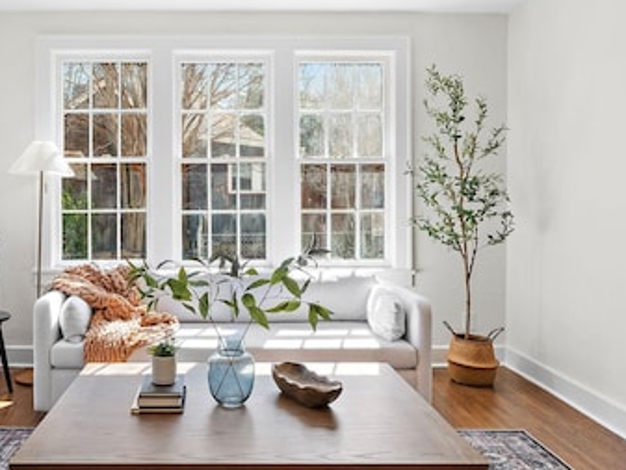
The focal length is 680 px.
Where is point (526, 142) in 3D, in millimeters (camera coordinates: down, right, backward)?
(-667, 1523, -4984)

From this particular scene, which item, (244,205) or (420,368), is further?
(244,205)

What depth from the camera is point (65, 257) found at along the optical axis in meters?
5.05

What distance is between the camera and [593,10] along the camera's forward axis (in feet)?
13.5

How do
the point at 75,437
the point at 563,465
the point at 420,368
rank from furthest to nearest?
the point at 420,368 → the point at 563,465 → the point at 75,437

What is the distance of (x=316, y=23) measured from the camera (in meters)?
5.09

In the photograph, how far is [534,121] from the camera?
192 inches

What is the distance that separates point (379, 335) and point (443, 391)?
27.8 inches

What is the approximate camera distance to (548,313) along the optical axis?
4.69 m

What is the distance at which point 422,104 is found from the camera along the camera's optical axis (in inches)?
205

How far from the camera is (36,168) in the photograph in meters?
4.41

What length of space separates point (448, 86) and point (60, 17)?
288cm

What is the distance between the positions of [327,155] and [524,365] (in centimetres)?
210

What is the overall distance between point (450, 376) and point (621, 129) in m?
1.96

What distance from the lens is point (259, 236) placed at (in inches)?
204

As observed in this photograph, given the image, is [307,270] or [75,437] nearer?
[75,437]

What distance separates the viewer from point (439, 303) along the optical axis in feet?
17.3

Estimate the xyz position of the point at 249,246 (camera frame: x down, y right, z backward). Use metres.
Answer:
(0.08, -0.48, -5.16)

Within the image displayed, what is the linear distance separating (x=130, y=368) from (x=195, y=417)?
2.76ft

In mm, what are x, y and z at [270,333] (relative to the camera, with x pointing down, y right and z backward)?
(619, -274, -4301)

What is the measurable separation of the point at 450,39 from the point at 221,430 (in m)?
3.84

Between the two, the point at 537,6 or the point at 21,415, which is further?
the point at 537,6

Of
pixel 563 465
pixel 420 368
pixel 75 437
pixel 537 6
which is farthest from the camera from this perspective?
pixel 537 6
